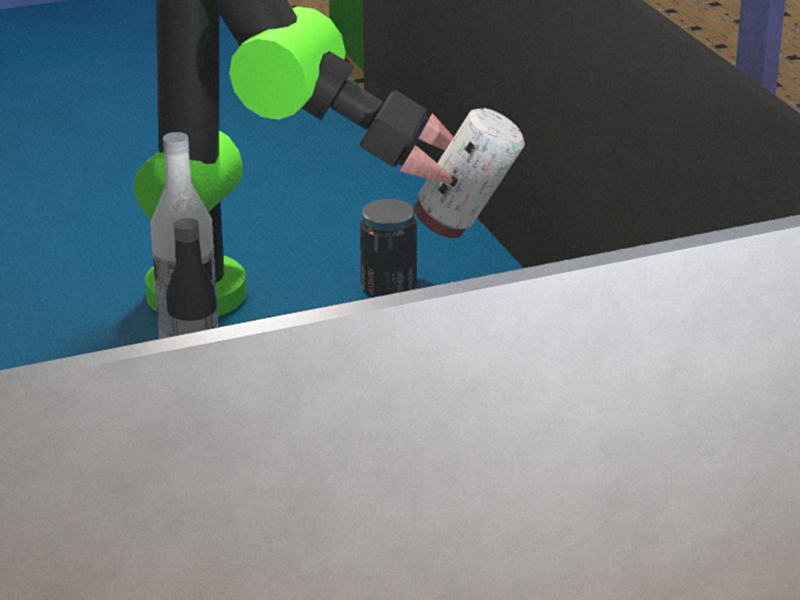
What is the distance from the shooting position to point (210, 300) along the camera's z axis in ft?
7.598

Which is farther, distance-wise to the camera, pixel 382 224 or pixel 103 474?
pixel 382 224

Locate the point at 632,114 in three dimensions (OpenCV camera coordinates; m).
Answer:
(0.336, -0.268, 2.782)

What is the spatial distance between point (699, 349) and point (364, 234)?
2.812 ft

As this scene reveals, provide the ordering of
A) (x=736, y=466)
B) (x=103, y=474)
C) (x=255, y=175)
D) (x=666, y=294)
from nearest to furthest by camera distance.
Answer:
(x=103, y=474), (x=666, y=294), (x=736, y=466), (x=255, y=175)

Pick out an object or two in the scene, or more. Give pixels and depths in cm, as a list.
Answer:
- jar (473, 172): 229.7 cm

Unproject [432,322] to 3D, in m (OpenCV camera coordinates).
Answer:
(0.028, 0.019, 1.646)

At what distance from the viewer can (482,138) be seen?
7.473ft

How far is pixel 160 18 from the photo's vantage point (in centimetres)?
236.9

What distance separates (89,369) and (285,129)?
1559 mm

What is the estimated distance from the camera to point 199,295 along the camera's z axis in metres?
2.304

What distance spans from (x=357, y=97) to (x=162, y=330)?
0.396 metres

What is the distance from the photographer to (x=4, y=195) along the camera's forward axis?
286.5 cm

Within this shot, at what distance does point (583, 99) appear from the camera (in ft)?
9.611

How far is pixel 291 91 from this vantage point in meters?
2.277

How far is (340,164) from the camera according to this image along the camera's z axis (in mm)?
2953

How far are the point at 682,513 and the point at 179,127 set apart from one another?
0.897 m

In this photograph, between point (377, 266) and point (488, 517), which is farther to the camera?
point (377, 266)
